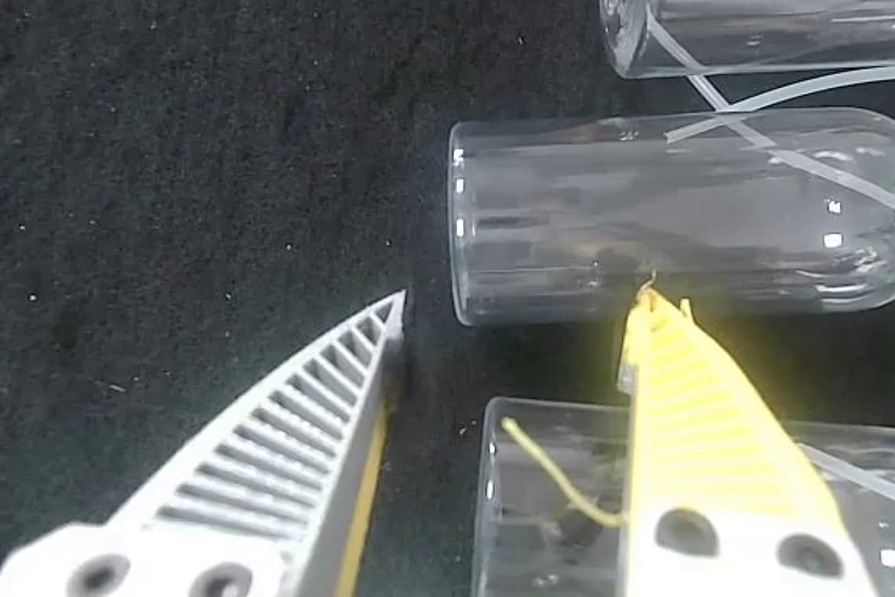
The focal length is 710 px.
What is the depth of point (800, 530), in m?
0.077
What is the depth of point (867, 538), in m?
0.128
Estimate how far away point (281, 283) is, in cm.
17.6
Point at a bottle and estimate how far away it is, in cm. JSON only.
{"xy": [765, 211], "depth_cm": 14.1}
